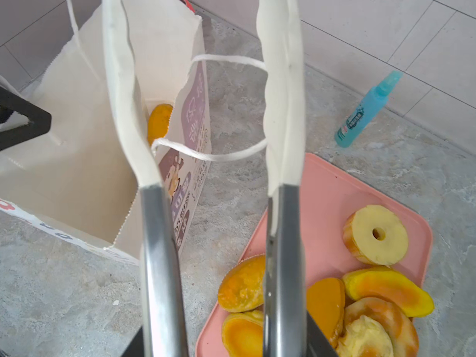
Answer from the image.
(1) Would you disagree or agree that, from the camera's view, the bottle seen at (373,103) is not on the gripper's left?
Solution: agree
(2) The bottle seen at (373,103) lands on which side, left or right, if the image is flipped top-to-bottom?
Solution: right
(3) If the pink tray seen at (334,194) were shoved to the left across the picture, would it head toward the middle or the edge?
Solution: the middle
